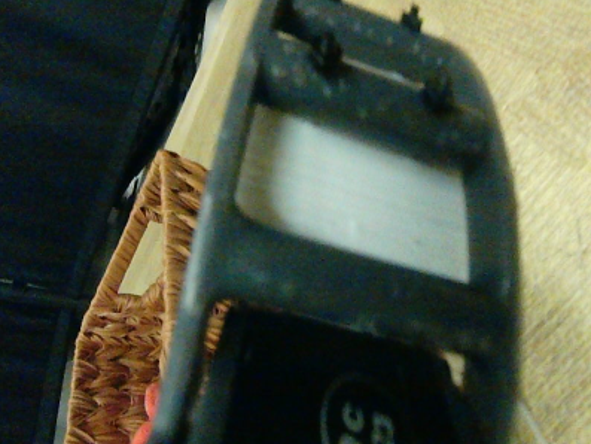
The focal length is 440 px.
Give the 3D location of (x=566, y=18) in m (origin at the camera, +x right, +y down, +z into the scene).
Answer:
(0.114, -0.084, 0.169)

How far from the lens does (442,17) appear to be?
0.228 m

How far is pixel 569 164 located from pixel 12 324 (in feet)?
2.798

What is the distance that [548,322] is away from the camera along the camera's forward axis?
0.154 metres

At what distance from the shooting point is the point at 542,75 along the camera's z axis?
17.2 centimetres

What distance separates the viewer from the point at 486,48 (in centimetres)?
19.9

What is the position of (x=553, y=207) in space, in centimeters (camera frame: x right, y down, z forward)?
(9.4, -0.5, 15.9)

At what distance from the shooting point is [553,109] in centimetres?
16.6

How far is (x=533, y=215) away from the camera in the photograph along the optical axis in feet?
0.540

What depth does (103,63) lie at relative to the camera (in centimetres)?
65.7

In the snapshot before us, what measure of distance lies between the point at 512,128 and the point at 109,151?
2.252 feet

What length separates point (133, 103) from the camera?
704 millimetres

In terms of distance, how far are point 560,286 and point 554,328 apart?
1.4 cm

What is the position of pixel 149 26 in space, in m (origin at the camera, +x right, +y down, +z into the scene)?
(-0.243, -0.313, 0.661)

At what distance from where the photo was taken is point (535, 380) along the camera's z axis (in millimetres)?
154
